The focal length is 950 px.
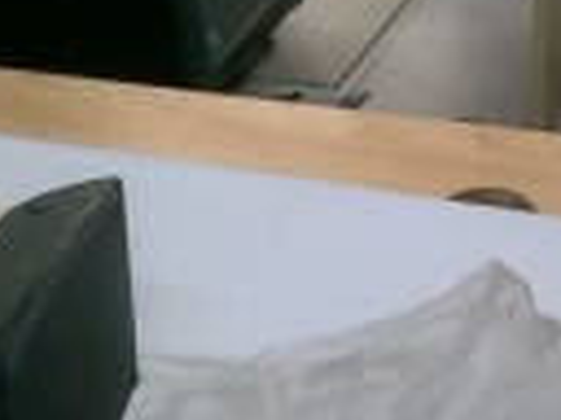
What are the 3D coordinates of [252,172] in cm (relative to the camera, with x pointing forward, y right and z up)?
(52.0, -1.4, 2.0)

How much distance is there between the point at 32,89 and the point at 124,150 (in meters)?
0.117

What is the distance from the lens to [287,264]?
419 millimetres

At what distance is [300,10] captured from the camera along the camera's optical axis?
2312 mm

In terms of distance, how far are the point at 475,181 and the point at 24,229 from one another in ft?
1.346

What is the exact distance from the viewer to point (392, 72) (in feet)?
6.549

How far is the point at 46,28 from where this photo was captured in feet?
5.233

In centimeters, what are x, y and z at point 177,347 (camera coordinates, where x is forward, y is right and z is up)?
(38.4, -4.0, -5.5)

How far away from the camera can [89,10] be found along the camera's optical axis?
1.615 meters

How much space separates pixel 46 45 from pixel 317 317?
1.321 meters

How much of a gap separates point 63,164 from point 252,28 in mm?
1534

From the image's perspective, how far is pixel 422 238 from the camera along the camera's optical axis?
42.1 centimetres

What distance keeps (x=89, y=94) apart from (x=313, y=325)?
0.966 feet

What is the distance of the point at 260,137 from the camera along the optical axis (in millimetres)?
549

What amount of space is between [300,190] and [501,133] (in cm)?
12.9

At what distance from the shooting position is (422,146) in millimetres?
518

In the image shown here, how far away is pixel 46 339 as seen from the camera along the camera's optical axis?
0.082 meters

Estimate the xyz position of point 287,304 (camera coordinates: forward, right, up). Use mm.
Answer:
(396, 4, -39)
